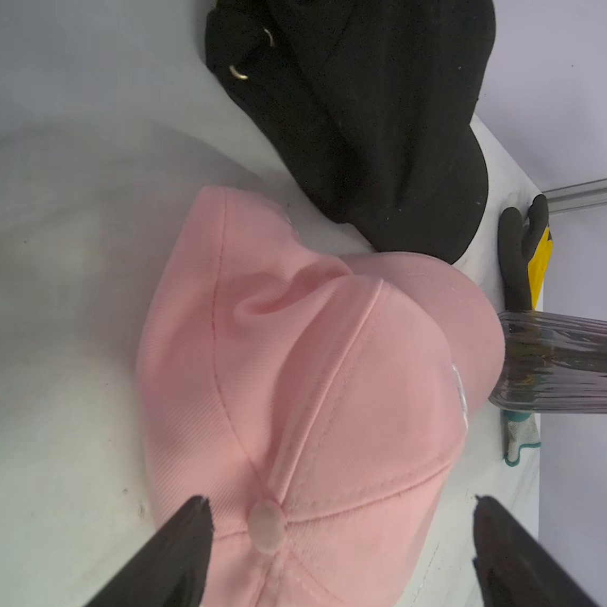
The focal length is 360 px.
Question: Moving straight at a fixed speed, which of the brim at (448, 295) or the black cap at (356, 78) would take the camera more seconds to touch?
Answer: the brim

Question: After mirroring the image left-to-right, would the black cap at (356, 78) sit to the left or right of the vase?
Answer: right

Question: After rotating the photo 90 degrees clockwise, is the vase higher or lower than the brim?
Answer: lower

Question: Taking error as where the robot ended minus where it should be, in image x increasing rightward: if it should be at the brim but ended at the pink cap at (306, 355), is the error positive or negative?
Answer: negative

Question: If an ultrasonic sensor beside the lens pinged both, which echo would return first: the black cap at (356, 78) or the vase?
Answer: the black cap

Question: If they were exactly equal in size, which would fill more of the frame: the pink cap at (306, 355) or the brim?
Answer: the pink cap

